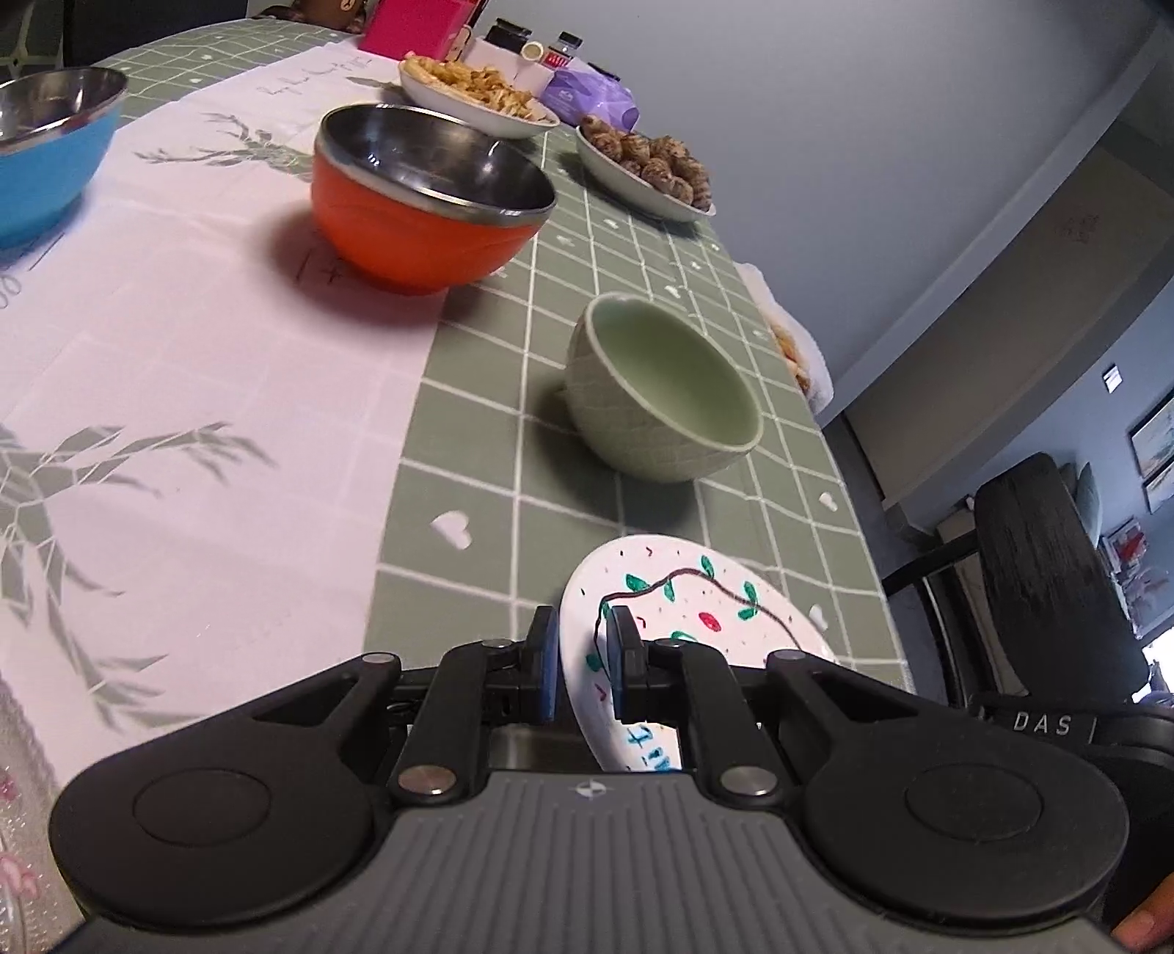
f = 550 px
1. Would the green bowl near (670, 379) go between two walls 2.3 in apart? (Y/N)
N
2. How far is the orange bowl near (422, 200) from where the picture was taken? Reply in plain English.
The orange bowl near (422, 200) sits about 7.5 in away.
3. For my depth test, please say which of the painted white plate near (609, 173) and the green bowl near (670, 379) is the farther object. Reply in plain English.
The painted white plate is farther.
